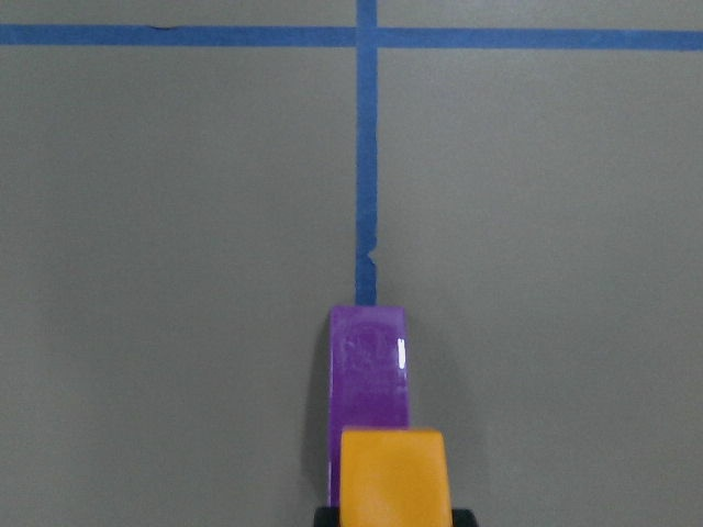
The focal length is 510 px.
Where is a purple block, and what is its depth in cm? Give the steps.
Location: (368, 357)
Opposite edges: (329, 406), (409, 407)
Apparent size = √((409 - 329)² + (407 - 406)²) = 80 px
Physical size ≈ 3.1 cm
Depth = focal length × physical size / apparent size = 510 × 3.1 / 80 = 19.8 cm
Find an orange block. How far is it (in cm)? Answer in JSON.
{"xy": [394, 473], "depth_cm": 15.1}
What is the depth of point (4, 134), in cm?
23.2
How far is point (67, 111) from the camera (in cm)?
23.4
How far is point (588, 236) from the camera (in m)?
0.23
